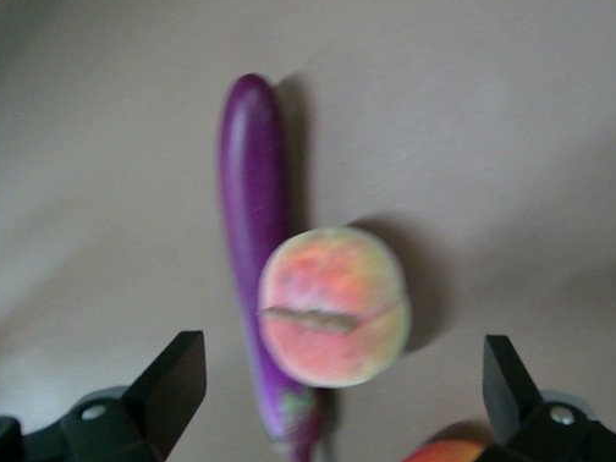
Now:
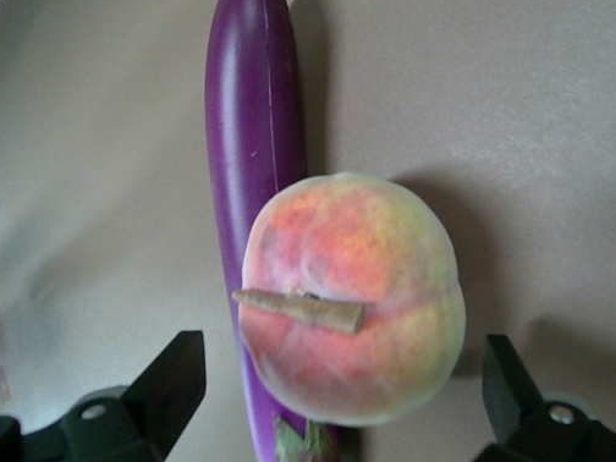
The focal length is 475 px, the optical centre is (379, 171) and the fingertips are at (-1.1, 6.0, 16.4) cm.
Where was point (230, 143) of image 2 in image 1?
[238, 202]
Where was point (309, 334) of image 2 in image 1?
[317, 335]
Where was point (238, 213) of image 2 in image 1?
[247, 249]
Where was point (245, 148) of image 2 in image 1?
[250, 205]
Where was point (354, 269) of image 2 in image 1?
[345, 295]
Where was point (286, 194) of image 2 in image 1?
[293, 245]
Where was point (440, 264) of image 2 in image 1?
[396, 285]
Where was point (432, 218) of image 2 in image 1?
[390, 256]
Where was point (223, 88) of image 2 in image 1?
[231, 162]
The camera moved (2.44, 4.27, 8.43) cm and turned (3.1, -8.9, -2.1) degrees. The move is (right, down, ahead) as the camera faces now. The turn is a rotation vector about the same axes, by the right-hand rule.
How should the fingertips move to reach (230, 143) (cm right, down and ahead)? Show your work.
Same point in image 1: (238, 202)
Lens distortion: small
With the camera's turn undone = (238, 202) rotated by (-3.1, 8.9, 2.1) degrees = (313, 223)
Disparity in x = 313 - 230 = 83 px
Pixels from centre = 313 - 379 = -66 px
Depth = (focal length * move right - pixels from centre * move ahead) / disparity = (475 * 2.44 - (-66) * 8.43) / 83 = (1159 - (-556.38)) / 83 = 1715.38 / 83 = 20.7 cm
Right of the camera = (x - centre x) * depth / focal length = (230 - 379) * 20.7 / 475 = -6.5 cm
Down from the camera = (y - centre y) * depth / focal length = (143 - 171) * 20.7 / 475 = -1.2 cm
From the fingertips = (right, down, depth) - fingertips = (-6.5, -1.2, 20.7) - (-1.1, 6.0, 16.4) = (-5.4, -7.2, 4.3) cm
Between the fingers? no
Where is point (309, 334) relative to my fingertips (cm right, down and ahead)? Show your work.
Same point in image 1: (317, 335)
Lens distortion: small
With the camera's turn undone = (317, 335) rotated by (-3.1, 8.9, 2.1) degrees = (384, 362)
Disparity in x = 384 - 309 = 75 px
Pixels from centre = 384 - 379 = 5 px
Depth = (focal length * move right - pixels from centre * move ahead) / disparity = (475 * 2.44 - 5 * 8.43) / 75 = (1159 - 42.15) / 75 = 1116.85 / 75 = 14.9 cm
Right of the camera = (x - centre x) * depth / focal length = (309 - 379) * 14.9 / 475 = -2.2 cm
Down from the camera = (y - centre y) * depth / focal length = (334 - 171) * 14.9 / 475 = 5.1 cm
From the fingertips = (right, down, depth) - fingertips = (-2.2, 5.1, 14.9) - (-1.1, 6.0, 16.4) = (-1.1, -0.9, -1.5) cm
Between the fingers? maybe
